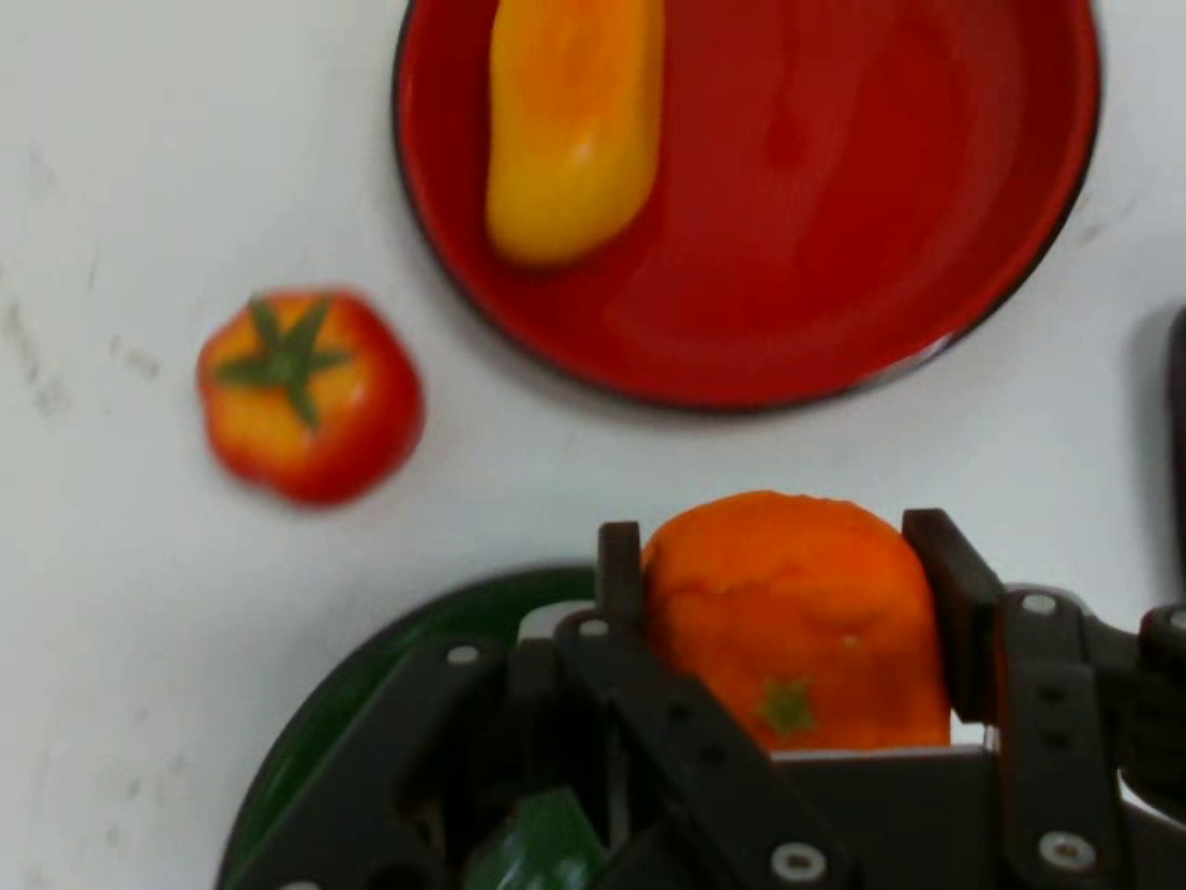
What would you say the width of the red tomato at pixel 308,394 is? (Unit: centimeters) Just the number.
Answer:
6.9
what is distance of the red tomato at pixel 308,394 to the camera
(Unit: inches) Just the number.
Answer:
14.1
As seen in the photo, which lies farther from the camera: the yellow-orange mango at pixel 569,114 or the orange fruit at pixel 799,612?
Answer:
yellow-orange mango
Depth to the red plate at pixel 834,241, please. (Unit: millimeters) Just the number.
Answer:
397
